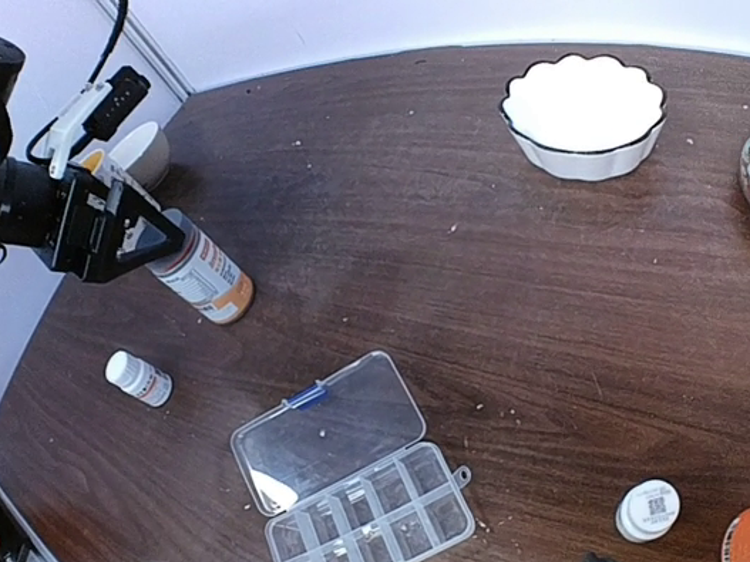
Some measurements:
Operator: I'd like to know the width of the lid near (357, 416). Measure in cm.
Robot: 6.4 cm
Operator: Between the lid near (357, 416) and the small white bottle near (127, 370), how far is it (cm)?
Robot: 20.7 cm
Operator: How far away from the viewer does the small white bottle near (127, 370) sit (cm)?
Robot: 37.6 cm
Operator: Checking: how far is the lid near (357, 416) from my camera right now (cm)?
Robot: 32.0 cm
